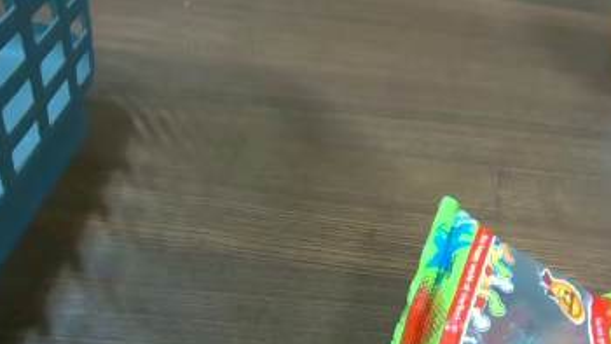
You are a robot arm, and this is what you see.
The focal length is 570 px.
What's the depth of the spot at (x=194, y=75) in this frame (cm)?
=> 43.3 cm
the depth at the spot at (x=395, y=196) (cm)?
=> 34.0 cm
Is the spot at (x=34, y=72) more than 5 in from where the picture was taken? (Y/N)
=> Y
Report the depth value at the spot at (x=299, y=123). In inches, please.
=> 15.5 in
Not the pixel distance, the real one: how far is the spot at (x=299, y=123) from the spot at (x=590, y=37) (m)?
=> 0.317 m
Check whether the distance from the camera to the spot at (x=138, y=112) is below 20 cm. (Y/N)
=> N
